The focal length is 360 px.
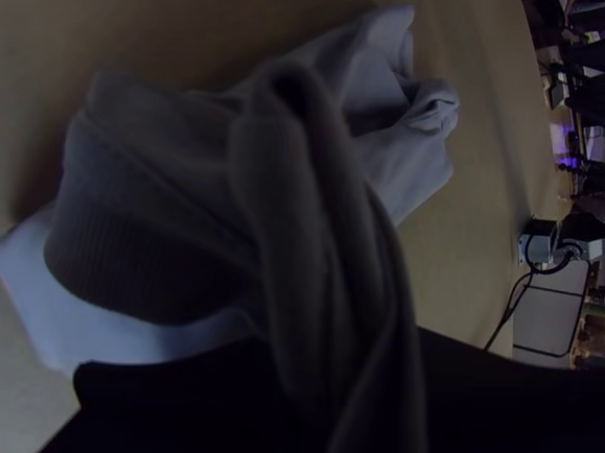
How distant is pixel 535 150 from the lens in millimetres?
598

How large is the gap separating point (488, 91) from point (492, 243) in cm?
22.9

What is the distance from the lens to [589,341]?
79.20 inches

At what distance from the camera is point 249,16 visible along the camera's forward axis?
0.223 m

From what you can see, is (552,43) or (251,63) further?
(552,43)

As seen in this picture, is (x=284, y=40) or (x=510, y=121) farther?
(x=510, y=121)

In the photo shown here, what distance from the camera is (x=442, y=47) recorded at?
0.370 meters

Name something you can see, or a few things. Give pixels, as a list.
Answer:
- t-shirt [185,189]

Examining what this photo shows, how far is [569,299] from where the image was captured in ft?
7.716

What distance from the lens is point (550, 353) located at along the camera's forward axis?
2030 millimetres

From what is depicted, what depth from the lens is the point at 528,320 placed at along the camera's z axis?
2.329 metres

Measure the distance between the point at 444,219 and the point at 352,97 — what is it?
0.240 m

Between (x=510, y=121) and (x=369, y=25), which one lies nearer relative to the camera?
(x=369, y=25)

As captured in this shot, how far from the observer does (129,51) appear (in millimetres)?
179

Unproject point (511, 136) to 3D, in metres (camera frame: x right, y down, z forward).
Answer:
(0.341, -0.152, 0.512)

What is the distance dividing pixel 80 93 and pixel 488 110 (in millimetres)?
494

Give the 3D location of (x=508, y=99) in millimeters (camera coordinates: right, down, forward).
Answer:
(334, -213, 500)

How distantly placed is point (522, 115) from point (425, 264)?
1.318 ft
